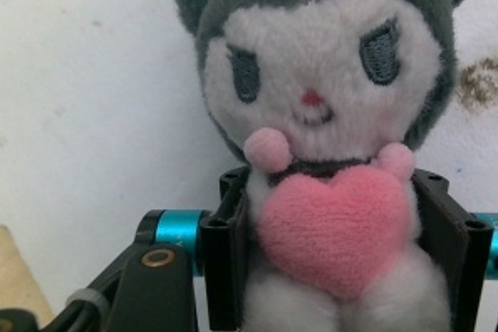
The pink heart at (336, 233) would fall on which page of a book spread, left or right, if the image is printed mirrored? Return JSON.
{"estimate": "left"}
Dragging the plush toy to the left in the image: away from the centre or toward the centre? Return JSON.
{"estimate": "toward the centre"}
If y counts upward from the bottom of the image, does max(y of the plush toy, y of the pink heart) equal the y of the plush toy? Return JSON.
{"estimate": "yes"}
